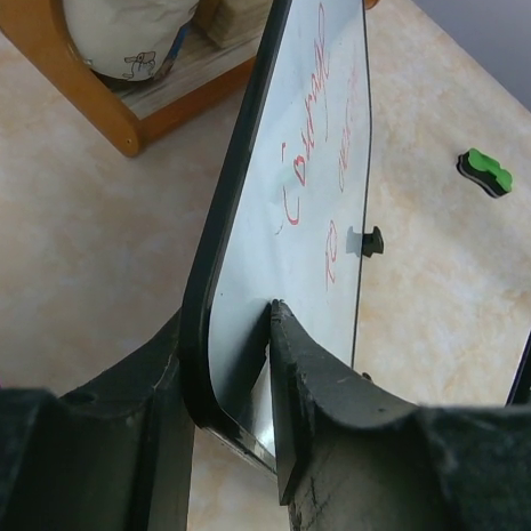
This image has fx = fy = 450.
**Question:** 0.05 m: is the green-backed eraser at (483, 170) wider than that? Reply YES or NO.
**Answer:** NO

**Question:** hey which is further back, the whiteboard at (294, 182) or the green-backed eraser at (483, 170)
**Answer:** The green-backed eraser

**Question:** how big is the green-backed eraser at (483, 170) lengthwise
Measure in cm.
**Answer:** Roughly 7.8 cm

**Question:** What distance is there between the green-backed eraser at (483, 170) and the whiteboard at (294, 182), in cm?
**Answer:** Roughly 49.5 cm

